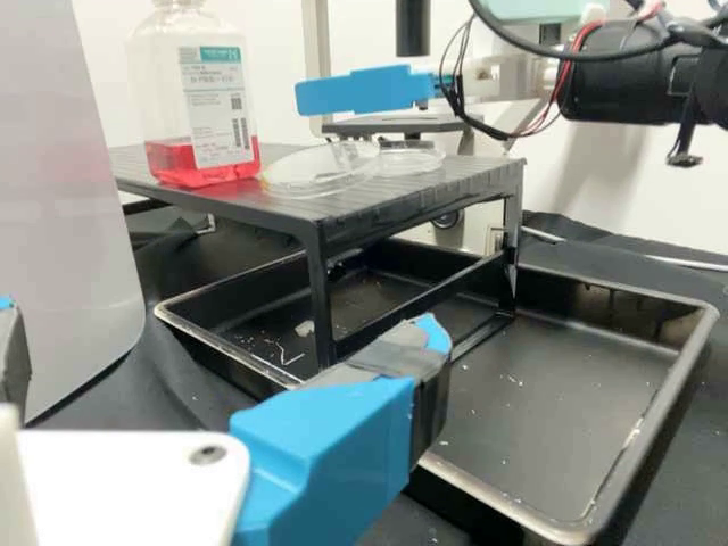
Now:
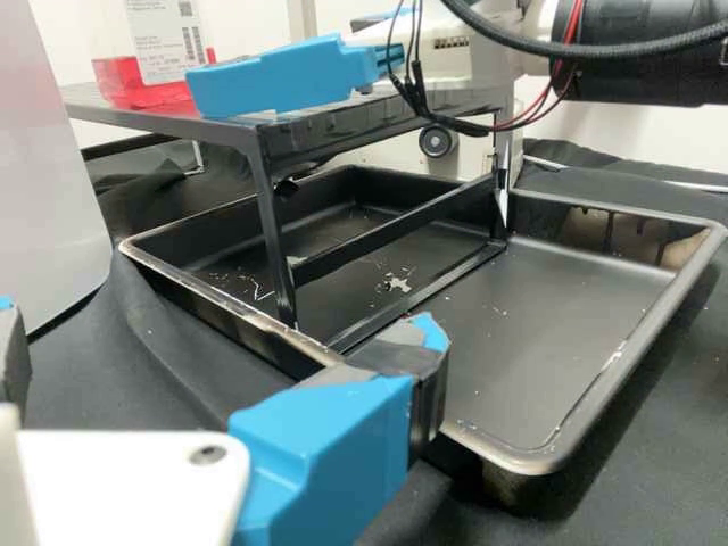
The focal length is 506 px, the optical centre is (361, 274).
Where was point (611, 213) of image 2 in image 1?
[612, 290]
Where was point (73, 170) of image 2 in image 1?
[117, 237]
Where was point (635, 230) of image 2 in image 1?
[634, 307]
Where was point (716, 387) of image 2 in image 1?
[720, 460]
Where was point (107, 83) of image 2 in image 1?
[161, 165]
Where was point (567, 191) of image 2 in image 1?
[567, 266]
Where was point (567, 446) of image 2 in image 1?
[603, 519]
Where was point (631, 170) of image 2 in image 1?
[622, 245]
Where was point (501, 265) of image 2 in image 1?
[511, 335]
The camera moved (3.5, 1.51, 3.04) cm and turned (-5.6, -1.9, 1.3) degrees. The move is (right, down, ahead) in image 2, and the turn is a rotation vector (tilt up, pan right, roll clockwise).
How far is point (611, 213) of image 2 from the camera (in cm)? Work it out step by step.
In image 1: (612, 290)
Lens distortion: small
Without the rotation = (612, 290) rotated by (5.6, 1.9, -1.3) degrees = (634, 234)
Disparity in x = 634 - 611 = 23 px
Pixels from centre = 634 - 361 = 273 px
Depth = (focal length * move right - pixels from centre * move ahead) / disparity = (506 * 3.5 - 273 * 3.04) / 23 = (1771 - 829.92) / 23 = 941.08 / 23 = 40.9 cm
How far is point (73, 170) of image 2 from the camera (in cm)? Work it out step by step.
In image 1: (117, 237)
Lens distortion: small
Without the rotation = (117, 237) rotated by (5.6, 1.9, -1.3) degrees = (133, 193)
Disparity in x = 133 - 73 = 60 px
Pixels from centre = 133 - 361 = -228 px
Depth = (focal length * move right - pixels from centre * move ahead) / disparity = (506 * 3.5 - (-228) * 3.04) / 60 = (1771 - (-693.12)) / 60 = 2464.12 / 60 = 41.1 cm
